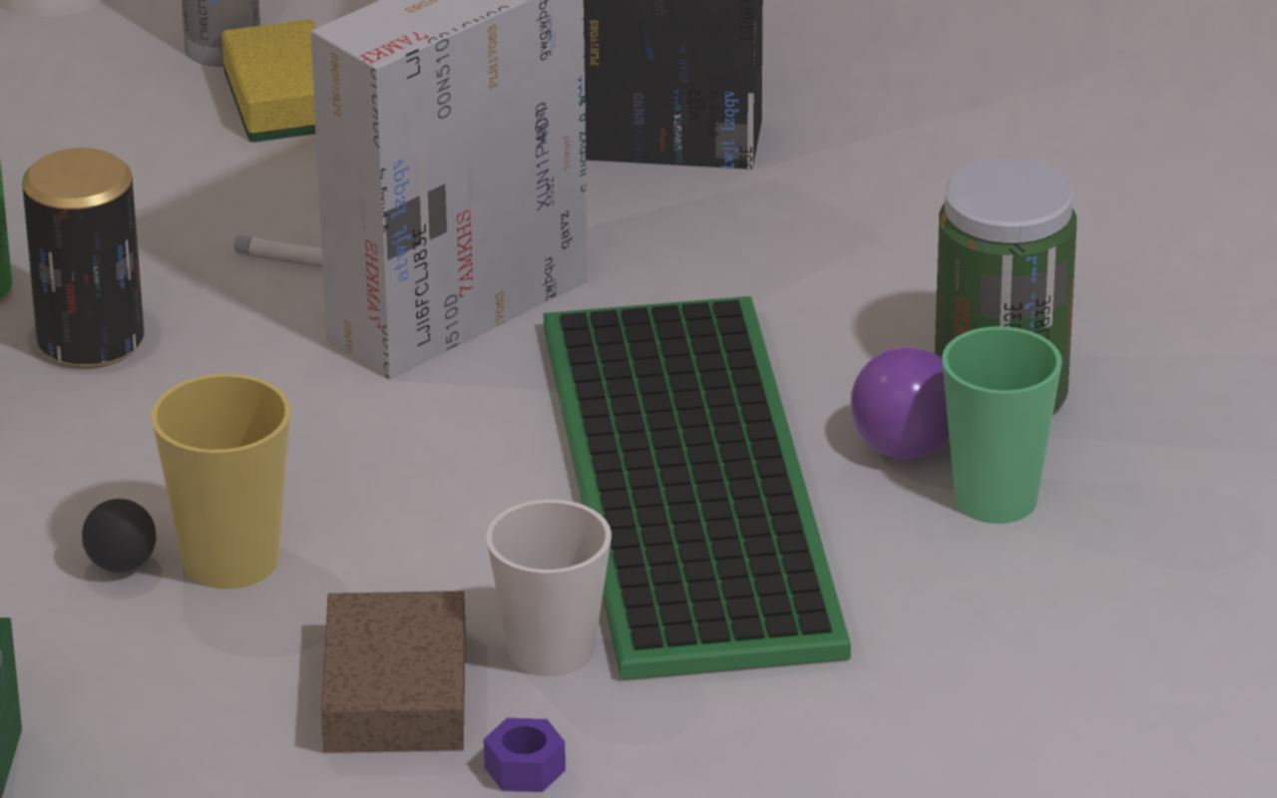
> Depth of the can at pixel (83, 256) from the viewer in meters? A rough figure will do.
Close to 2.9 m.
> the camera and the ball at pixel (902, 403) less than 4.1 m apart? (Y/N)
Y
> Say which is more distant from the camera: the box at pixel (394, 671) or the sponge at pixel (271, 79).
The sponge is the farther one.
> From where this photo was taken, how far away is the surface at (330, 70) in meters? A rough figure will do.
Depth: 2.9 m.
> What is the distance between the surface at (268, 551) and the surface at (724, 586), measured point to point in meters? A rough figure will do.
Just about 0.3 m.
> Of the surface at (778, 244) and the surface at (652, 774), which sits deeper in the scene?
The surface at (778, 244) is the farther one.
